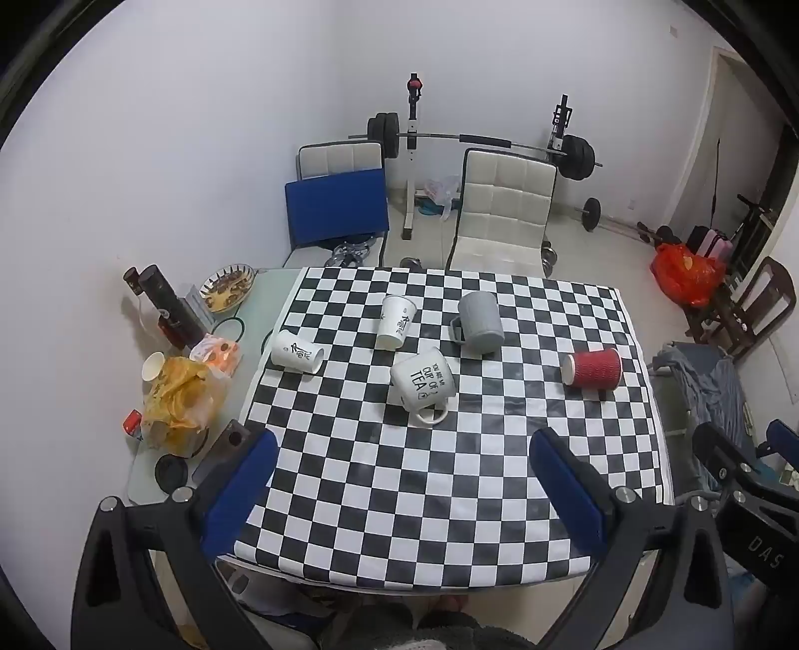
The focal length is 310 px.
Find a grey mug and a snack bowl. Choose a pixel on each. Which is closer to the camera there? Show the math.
Grey mug: at (480, 317), depth ≈ 58.5 cm
Snack bowl: at (227, 288), depth ≈ 74.7 cm
Depths: 58.5 < 74.7
Answer: grey mug
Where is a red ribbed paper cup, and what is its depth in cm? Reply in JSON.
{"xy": [593, 368], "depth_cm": 51.7}
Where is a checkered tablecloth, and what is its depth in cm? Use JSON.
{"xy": [450, 500], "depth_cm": 45.4}
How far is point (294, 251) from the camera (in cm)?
133.2
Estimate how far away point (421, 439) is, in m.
0.520
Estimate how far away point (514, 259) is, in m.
1.273
